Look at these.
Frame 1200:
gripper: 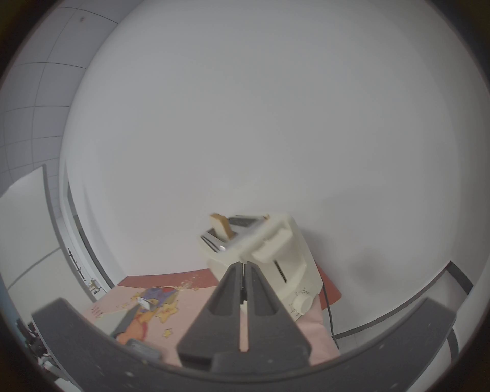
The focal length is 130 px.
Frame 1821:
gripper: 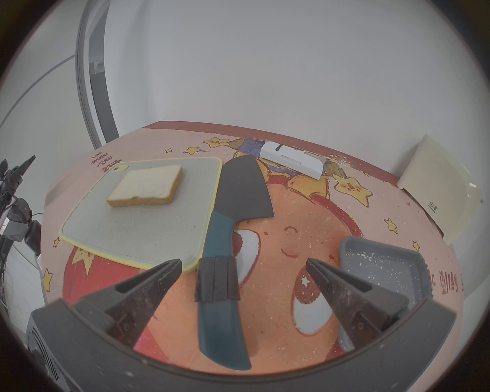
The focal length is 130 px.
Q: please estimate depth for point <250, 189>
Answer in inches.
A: About 7 inches from the camera.
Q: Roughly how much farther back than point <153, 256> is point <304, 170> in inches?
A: by 4 inches
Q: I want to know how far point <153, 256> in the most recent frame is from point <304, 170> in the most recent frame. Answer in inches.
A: 9 inches or so.
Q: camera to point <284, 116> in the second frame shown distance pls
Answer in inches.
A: It's 14 inches away.
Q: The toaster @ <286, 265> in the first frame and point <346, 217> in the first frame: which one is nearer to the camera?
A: The toaster @ <286, 265> in the first frame is nearer the lens.
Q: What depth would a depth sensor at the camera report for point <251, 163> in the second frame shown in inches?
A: It's roughly 9 inches from the lens.
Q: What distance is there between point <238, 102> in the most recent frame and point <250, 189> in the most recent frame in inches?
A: About 14 inches, straight-line.
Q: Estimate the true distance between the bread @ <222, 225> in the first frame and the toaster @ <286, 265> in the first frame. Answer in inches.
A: 4 inches
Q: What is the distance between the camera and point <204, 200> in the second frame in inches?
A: Estimated at 6 inches.
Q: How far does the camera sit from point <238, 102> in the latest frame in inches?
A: Point <238, 102> in the latest frame sits about 15 inches away.
